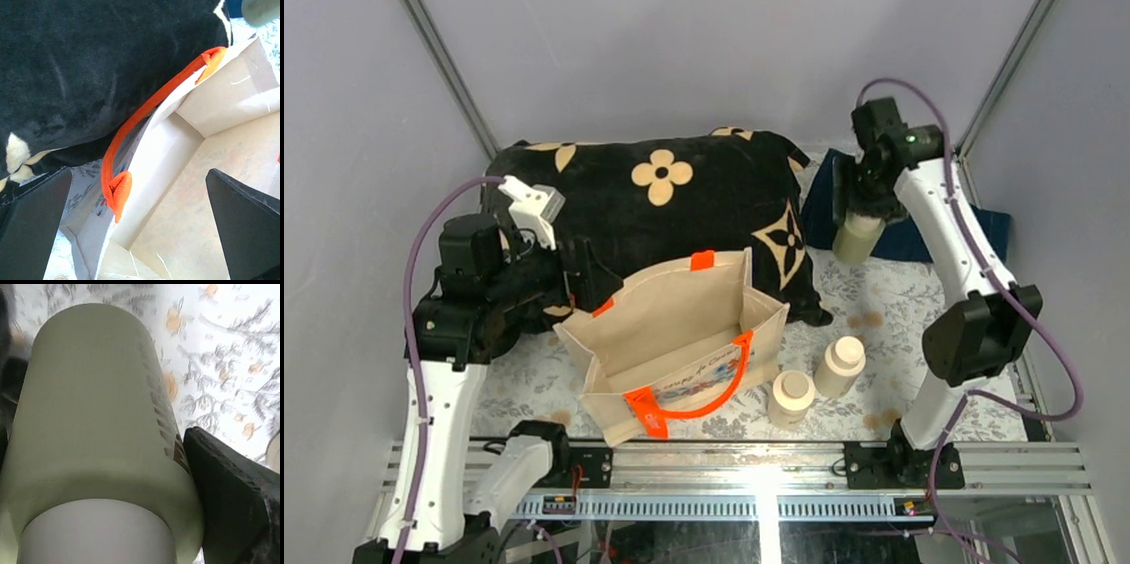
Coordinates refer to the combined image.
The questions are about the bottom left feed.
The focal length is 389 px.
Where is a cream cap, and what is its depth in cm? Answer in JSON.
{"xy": [95, 562], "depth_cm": 9.0}
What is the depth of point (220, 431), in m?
0.384
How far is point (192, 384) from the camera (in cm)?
36.7
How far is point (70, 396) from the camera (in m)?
0.131
